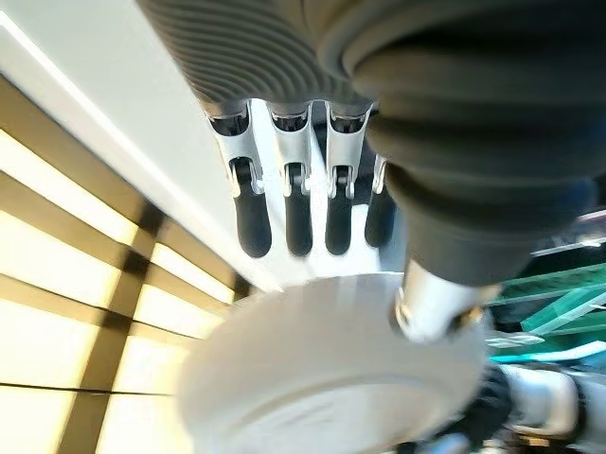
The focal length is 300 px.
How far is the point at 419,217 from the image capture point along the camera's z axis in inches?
2.97

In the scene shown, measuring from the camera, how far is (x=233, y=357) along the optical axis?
167mm

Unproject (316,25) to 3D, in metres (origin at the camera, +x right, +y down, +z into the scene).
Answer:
(0.001, -0.045, 0.060)

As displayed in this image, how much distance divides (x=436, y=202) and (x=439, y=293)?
0.035 metres

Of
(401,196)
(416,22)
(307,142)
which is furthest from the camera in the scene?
(307,142)

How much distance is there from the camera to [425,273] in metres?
0.091

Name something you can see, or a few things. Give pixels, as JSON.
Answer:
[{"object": "plate", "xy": [321, 377]}]

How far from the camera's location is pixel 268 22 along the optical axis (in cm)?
6.6

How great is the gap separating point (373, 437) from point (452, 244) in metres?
0.165

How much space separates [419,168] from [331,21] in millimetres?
34

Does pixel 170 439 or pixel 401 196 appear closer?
pixel 401 196

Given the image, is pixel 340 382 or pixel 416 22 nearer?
pixel 416 22

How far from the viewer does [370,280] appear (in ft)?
0.503

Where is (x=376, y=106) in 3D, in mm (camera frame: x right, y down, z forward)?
(31, -64, 139)

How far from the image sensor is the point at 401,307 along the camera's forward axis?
0.125 metres

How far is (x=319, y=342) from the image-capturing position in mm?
155

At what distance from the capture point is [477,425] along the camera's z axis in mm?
197

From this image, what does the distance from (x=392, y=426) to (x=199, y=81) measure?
20.5 cm
